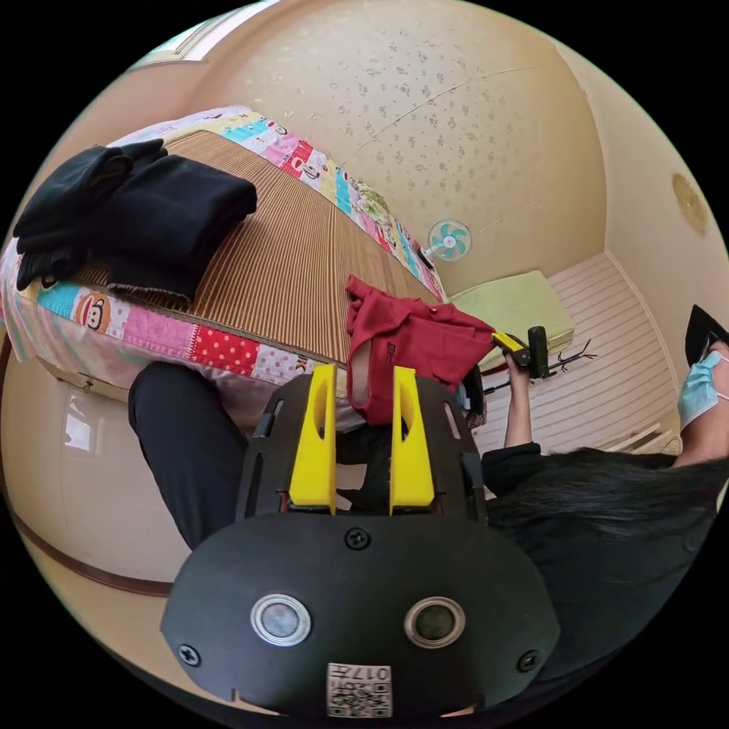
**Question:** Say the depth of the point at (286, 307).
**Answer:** About 42.6 centimeters.

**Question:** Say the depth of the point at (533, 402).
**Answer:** About 212.8 centimeters.

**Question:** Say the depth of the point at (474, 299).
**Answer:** About 236.8 centimeters.

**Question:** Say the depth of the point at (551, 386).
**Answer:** About 200.8 centimeters.

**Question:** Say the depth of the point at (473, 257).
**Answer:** About 199.3 centimeters.

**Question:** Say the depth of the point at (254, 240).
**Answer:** About 41.6 centimeters.

